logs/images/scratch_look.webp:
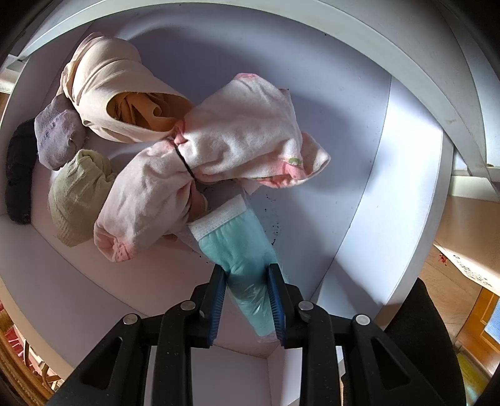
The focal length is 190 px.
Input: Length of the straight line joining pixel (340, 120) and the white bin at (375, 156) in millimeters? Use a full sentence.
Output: The real-world distance between pixel (340, 120) and the white bin at (375, 156) is approximately 61 millimetres.
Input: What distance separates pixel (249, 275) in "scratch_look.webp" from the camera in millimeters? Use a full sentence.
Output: Pixel (249, 275) in "scratch_look.webp" sits 118 millimetres from the camera.
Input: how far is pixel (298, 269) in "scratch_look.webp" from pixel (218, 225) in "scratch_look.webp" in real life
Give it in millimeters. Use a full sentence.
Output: A straight line from pixel (218, 225) in "scratch_look.webp" to pixel (298, 269) in "scratch_look.webp" would be 126 millimetres long.
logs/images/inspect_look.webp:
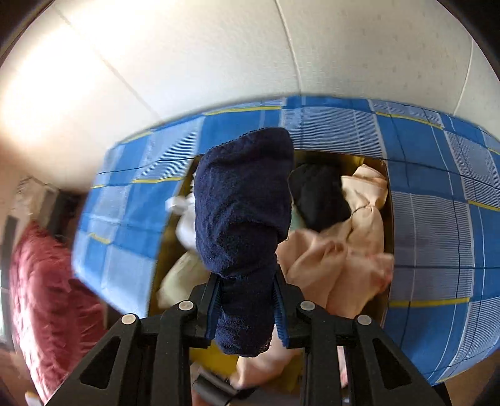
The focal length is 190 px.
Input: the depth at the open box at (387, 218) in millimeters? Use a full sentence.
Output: From the lens, the open box at (387, 218) is about 175 millimetres away.
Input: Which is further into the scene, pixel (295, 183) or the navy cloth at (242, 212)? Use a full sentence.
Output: Of pixel (295, 183) and the navy cloth at (242, 212), the camera is farther from pixel (295, 183).
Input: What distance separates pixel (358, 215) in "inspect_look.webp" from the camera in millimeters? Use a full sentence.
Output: The camera's distance to pixel (358, 215) in "inspect_look.webp" comes out to 190 millimetres.
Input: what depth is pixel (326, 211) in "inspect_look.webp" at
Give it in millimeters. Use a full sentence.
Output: The depth at pixel (326, 211) in "inspect_look.webp" is 217 millimetres.
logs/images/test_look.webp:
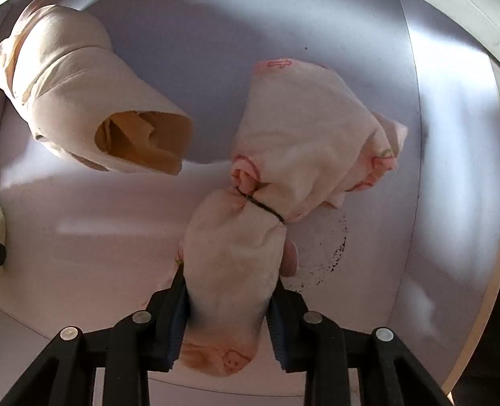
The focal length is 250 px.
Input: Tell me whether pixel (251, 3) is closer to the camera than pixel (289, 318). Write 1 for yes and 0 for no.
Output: 0
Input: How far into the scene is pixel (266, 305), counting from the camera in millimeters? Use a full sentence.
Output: From the viewpoint of this photo, pixel (266, 305) is 87 millimetres away.
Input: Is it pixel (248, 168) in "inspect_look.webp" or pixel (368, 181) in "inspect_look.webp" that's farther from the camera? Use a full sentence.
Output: Depth comparison of pixel (248, 168) in "inspect_look.webp" and pixel (368, 181) in "inspect_look.webp": the farther is pixel (368, 181) in "inspect_look.webp".
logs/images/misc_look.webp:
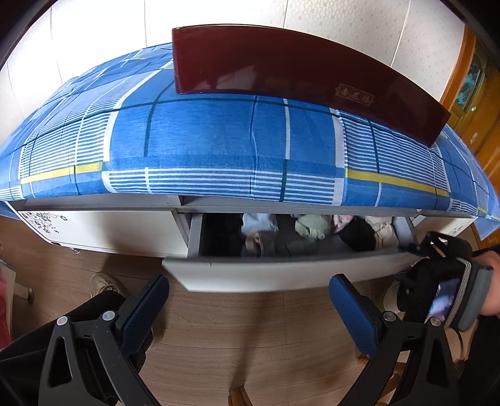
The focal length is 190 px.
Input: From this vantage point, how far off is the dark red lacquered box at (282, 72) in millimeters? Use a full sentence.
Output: Measured from the camera, the dark red lacquered box at (282, 72) is 105 millimetres away.
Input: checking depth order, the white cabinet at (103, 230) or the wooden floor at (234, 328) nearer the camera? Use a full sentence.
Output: Of the white cabinet at (103, 230) and the wooden floor at (234, 328), the one in front from the camera's view is the white cabinet.
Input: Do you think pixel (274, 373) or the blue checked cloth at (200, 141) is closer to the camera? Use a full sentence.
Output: For pixel (274, 373) versus the blue checked cloth at (200, 141), closer to the camera is the blue checked cloth at (200, 141).
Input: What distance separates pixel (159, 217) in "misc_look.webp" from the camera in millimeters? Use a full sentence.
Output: The depth at pixel (159, 217) in "misc_look.webp" is 261 millimetres.
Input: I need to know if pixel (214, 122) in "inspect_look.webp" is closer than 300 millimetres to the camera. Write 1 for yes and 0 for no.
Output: 0
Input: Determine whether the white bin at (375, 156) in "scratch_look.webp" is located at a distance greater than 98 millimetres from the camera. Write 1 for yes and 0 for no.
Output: 1
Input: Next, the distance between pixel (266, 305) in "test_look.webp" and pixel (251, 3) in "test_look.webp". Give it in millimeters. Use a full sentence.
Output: The segment joining pixel (266, 305) in "test_look.webp" and pixel (251, 3) in "test_look.webp" has a length of 205 millimetres.
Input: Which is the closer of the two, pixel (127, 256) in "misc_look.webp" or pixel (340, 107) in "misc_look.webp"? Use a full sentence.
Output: Pixel (127, 256) in "misc_look.webp" and pixel (340, 107) in "misc_look.webp" differ in depth, and the closer of them is pixel (340, 107) in "misc_look.webp".
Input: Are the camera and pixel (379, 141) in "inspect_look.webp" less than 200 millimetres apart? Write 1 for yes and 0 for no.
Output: 0
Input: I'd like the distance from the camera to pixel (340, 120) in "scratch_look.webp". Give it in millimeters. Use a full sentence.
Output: The picture puts pixel (340, 120) in "scratch_look.webp" at a depth of 176 millimetres.
